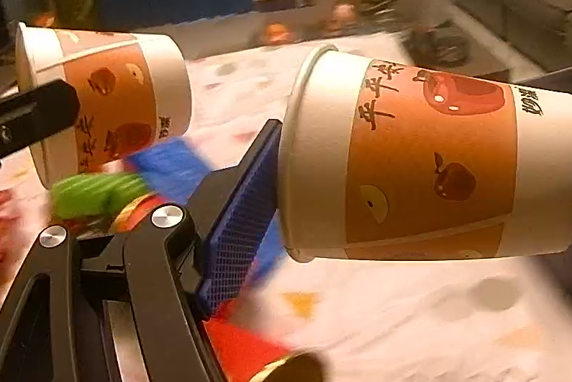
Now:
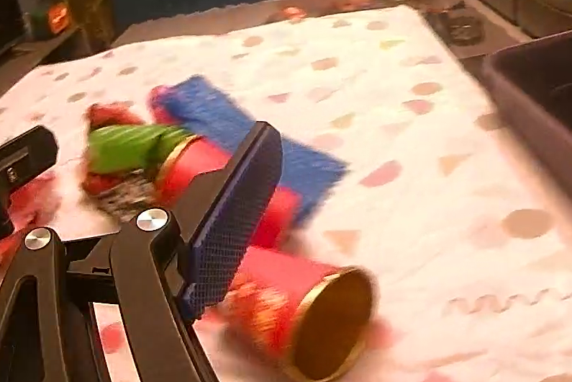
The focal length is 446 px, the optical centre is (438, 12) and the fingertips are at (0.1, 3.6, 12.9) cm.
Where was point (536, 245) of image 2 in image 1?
[504, 319]
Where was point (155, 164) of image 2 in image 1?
[112, 216]
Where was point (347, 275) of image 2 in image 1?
[296, 359]
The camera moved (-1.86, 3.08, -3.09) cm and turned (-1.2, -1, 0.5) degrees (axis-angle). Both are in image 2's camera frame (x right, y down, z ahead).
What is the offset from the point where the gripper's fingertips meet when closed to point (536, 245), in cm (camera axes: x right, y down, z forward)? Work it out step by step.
In image 1: (504, 319)
Lens distortion: too large to triangulate
Estimated depth ≈ 26.0 cm
Right of the camera ≈ 6.5 cm
Down from the camera ≈ 15.3 cm
From the fingertips = (right, down, depth) − fingertips = (6.5, 15.3, 26.0) − (0.1, 3.6, 12.9) = (6.4, 11.7, 13.1) cm
If I closed now, would that point be between the fingertips? no
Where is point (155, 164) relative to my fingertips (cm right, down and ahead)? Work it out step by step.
In image 1: (112, 216)
Lens distortion: too large to triangulate
Estimated depth ≈ 26.9 cm
Right of the camera ≈ -21.1 cm
Down from the camera ≈ 11.3 cm
From the fingertips = (right, down, depth) − fingertips = (-21.1, 11.3, 26.9) − (0.1, 3.6, 12.9) = (-21.2, 7.7, 14.0) cm
If I closed now, would that point be between the fingertips? no
